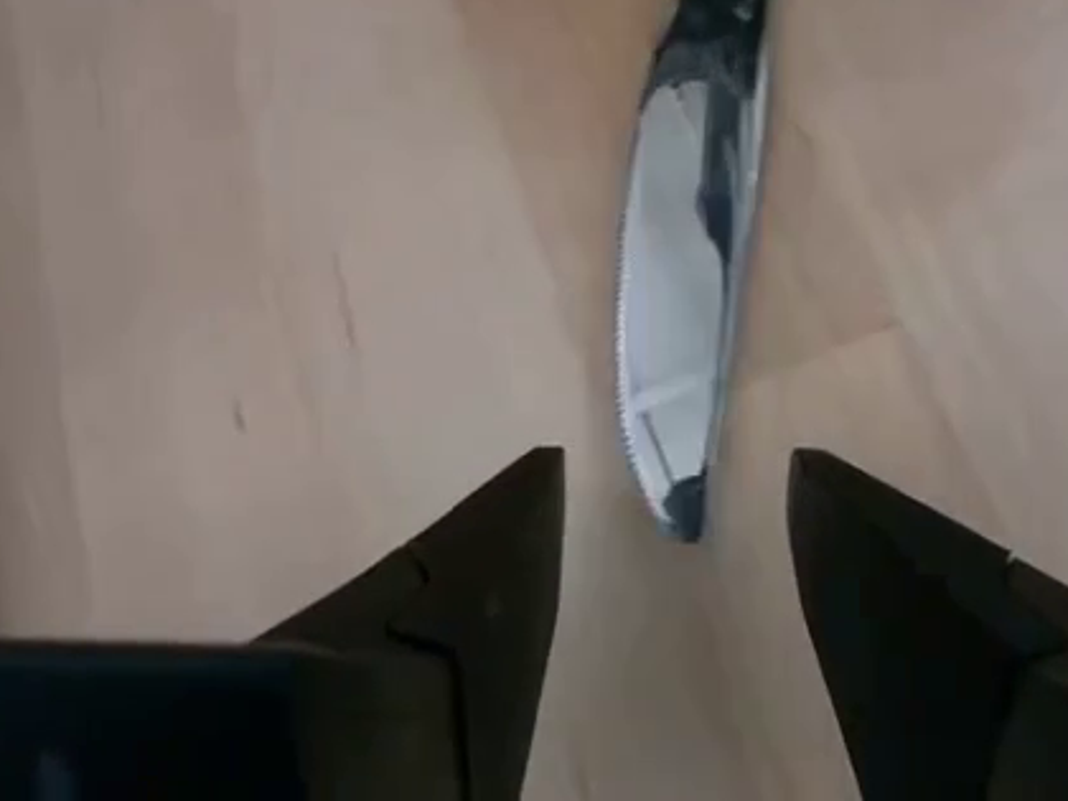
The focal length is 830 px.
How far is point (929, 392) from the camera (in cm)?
11.8
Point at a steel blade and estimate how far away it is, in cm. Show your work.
Location: (680, 268)
Opposite edges: (626, 199), (754, 218)
Apparent size = sqrt((754 - 626)**2 + (218 - 199)**2) = 129 px
Real size ~ 2.1 cm
Distance = focal length * real size / apparent size = 830 * 2.1 / 129 = 13.5 cm
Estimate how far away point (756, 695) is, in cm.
11.2
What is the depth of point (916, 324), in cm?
12.1
